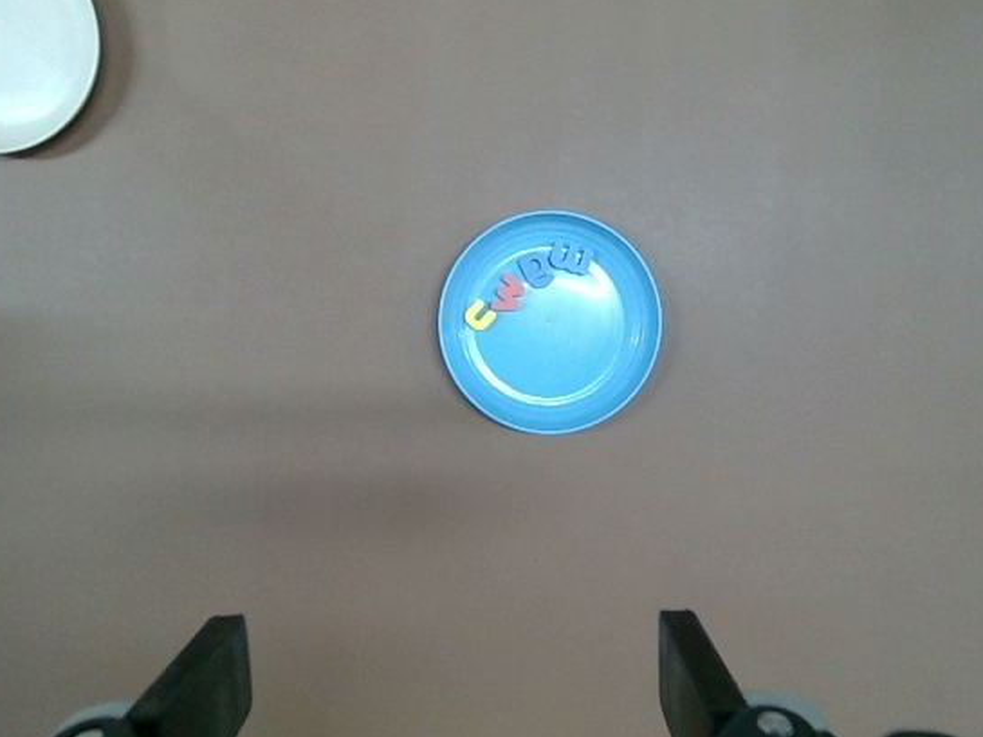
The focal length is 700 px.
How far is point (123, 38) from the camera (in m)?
0.63
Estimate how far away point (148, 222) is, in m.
0.64
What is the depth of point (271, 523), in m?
0.66
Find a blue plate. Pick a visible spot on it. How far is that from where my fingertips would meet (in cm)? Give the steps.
Where the fingertips would meet: pixel (455, 622), depth ≈ 16.4 cm
Blue plate: pixel (561, 350), depth ≈ 63.6 cm
Forward = object depth − fingertip depth = 63.6 − 16.4 = 47.2 cm
Right of the fingertips ≈ 6.5 cm
Down from the fingertips ≈ -7.6 cm
Total distance = √(forward² + right² + down²) = √(47.2² + 6.5² + (-7.6)²) = 48.2 cm
